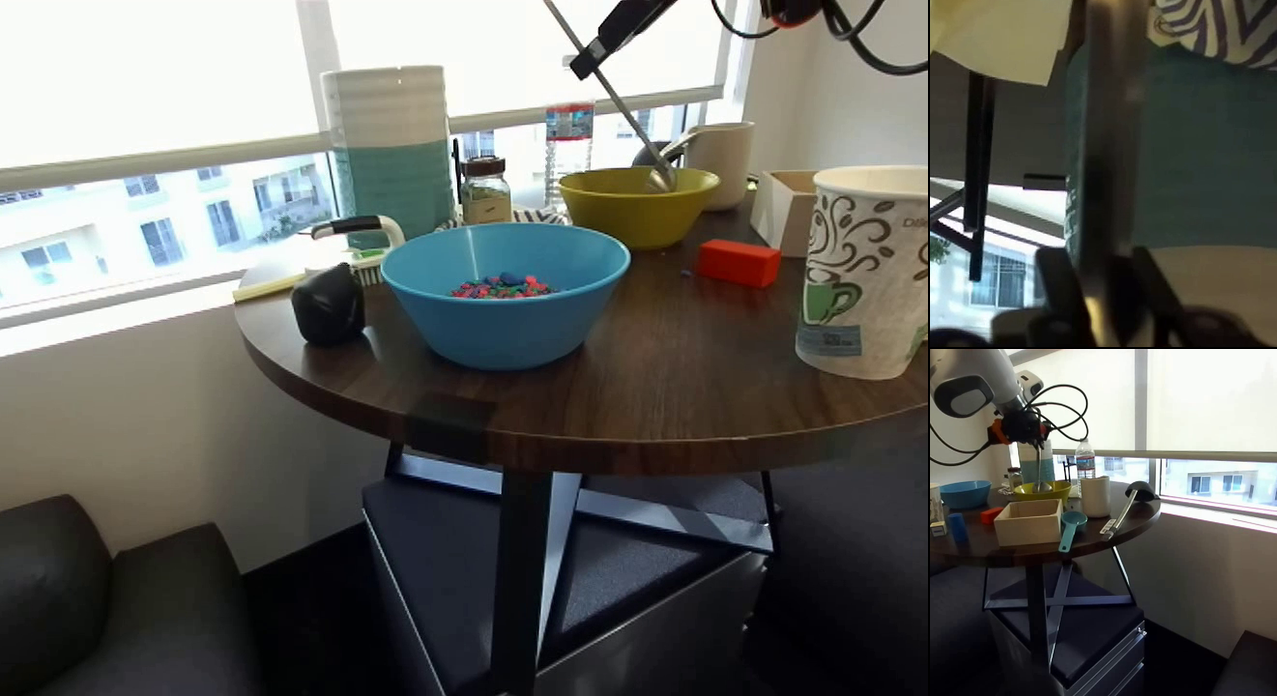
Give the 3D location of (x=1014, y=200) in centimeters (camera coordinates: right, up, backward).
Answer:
(-13.8, -4.2, -111.1)

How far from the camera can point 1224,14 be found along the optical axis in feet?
1.062

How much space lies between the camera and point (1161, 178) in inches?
13.00

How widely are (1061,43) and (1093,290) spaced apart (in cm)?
22.2

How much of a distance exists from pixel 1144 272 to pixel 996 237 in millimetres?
1044

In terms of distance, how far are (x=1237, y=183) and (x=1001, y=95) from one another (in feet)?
0.558

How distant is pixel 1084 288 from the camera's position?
0.531 ft

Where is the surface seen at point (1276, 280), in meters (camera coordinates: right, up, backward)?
(0.069, -0.044, -0.313)

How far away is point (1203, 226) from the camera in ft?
1.041

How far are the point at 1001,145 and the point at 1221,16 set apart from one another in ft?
0.721

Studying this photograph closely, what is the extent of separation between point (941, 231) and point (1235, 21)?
185 mm

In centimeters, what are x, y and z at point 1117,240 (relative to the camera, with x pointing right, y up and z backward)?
(0.3, -1.4, -15.7)

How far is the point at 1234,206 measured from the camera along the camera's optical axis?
0.321 metres

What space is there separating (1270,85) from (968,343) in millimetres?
259

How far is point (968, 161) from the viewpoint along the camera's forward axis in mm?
342

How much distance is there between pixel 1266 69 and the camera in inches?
13.75

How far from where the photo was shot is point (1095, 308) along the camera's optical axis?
0.535 feet

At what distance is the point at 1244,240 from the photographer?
316mm
